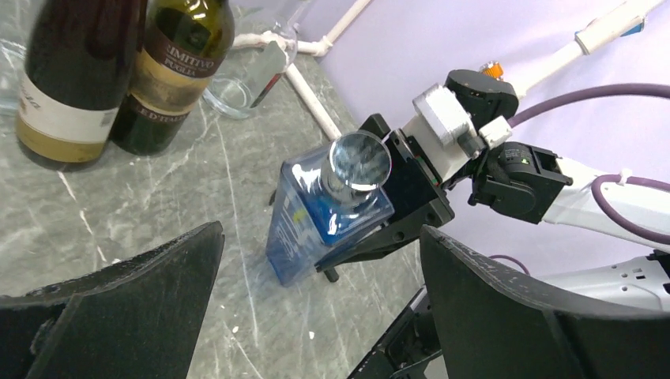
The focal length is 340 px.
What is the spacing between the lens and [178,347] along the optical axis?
10.9 cm

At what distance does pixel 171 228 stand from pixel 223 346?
0.472 ft

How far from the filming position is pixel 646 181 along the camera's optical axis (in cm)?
34.3

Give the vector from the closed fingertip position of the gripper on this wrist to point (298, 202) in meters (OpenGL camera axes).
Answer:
(-0.016, 0.011, -0.059)

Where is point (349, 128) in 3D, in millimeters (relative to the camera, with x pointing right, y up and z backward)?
(36, 146, -786)

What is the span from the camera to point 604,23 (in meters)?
0.438

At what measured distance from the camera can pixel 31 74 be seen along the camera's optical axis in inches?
10.33

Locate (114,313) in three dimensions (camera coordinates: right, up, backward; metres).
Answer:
(-0.050, -0.028, -0.077)

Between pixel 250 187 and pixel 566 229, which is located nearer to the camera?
pixel 250 187

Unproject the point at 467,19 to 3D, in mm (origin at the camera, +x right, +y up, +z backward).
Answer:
(271, 351, -689)

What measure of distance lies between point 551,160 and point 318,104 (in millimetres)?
450

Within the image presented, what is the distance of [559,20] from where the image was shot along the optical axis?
1.993 feet

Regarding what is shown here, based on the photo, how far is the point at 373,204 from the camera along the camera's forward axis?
0.212 meters

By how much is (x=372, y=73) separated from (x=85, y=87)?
0.660m

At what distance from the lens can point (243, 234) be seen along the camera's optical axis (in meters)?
0.451

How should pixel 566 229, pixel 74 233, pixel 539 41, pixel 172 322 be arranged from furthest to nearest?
1. pixel 566 229
2. pixel 539 41
3. pixel 74 233
4. pixel 172 322

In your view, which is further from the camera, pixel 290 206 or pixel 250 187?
pixel 250 187

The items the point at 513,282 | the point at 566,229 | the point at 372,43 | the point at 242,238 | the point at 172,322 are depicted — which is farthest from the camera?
the point at 372,43

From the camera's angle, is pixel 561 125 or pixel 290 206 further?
pixel 561 125

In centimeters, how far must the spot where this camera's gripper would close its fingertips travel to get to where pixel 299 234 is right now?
9.0

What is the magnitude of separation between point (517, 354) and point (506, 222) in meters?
0.748

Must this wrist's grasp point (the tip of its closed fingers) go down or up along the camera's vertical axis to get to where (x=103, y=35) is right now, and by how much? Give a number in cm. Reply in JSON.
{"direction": "up", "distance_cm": 13.2}

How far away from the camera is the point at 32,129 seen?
29.7 centimetres

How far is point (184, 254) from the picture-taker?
0.369 ft

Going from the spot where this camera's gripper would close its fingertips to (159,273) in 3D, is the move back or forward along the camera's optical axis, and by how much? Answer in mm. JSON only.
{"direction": "back", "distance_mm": 53}

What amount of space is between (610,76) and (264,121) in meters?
0.609

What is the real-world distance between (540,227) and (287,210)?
2.163 ft
